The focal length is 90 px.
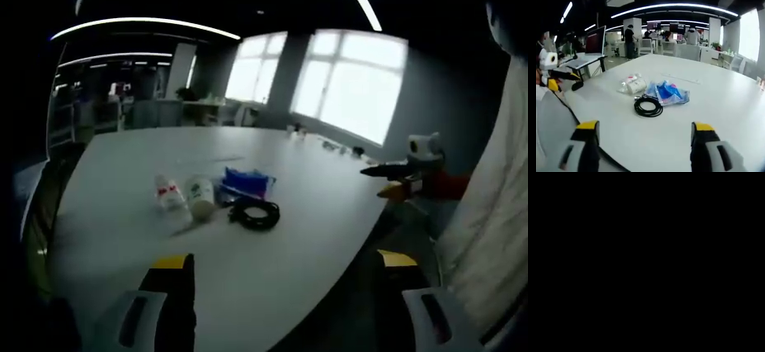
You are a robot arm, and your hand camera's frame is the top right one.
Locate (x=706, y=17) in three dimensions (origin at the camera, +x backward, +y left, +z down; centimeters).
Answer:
(-366.5, -345.0, -398.8)

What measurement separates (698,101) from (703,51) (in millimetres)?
2858

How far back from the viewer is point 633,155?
206 millimetres

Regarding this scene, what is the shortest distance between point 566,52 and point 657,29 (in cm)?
331.7

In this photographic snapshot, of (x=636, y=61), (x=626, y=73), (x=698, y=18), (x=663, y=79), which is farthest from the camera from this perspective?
(x=698, y=18)

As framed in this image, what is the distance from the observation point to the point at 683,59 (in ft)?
3.426

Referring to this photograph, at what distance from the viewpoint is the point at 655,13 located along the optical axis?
4535 millimetres

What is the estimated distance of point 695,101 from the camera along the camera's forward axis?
1.321 ft

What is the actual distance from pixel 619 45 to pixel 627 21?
233.8 centimetres

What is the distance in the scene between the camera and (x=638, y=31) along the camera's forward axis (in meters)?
5.346

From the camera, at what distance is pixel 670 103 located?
14.89 inches

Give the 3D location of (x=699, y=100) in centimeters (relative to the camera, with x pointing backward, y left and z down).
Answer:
(-41.1, -24.5, 7.2)

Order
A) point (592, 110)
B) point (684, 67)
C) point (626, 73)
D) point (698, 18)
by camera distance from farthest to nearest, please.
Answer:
point (698, 18), point (684, 67), point (626, 73), point (592, 110)

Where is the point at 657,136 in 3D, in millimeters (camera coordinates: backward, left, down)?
(-265, -24, 161)

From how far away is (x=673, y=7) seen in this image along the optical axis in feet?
11.537

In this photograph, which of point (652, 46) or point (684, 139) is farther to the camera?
point (652, 46)

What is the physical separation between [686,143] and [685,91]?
0.273 m

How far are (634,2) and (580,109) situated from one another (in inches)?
187.62

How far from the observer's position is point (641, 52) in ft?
9.852

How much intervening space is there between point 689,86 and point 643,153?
444mm

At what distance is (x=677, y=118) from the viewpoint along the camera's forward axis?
329 millimetres

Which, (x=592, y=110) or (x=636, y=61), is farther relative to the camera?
(x=636, y=61)

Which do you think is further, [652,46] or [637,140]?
[652,46]
